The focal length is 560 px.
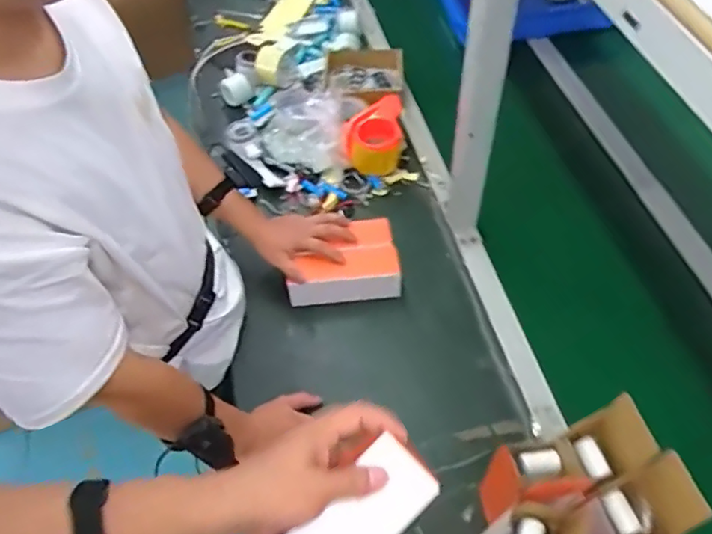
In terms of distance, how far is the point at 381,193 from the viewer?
1.044m

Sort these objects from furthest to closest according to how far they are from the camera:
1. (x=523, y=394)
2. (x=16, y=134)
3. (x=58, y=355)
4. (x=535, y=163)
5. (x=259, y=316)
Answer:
(x=535, y=163), (x=259, y=316), (x=523, y=394), (x=58, y=355), (x=16, y=134)

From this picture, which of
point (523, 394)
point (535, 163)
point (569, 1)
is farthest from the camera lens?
point (569, 1)

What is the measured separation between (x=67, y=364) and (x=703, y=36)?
56.5cm

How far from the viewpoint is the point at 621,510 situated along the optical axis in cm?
56.1

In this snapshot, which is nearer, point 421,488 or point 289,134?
point 421,488

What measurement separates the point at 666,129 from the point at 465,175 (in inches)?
26.54

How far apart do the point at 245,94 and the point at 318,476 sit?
95.9cm

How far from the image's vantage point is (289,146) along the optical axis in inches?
42.75

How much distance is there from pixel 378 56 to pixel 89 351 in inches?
35.45

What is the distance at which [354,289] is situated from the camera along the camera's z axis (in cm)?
89.5

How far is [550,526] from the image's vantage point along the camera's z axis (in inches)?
22.30

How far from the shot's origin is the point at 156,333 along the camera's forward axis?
0.692m

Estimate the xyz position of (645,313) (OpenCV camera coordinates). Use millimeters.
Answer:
(551, 89, 1086)

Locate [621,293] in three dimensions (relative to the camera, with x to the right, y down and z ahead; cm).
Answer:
(50.7, 5.1, 108.8)

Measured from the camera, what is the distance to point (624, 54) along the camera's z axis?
1.221m

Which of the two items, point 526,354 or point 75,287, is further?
point 526,354

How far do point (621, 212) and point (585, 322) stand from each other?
0.232 m

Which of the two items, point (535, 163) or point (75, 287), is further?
point (535, 163)

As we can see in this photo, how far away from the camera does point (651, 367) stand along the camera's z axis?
43.34 inches

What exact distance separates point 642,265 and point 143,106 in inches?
35.75

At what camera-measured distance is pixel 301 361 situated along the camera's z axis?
87.6 centimetres

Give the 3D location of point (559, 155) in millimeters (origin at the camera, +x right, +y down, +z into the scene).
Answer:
(359, -196, 999)
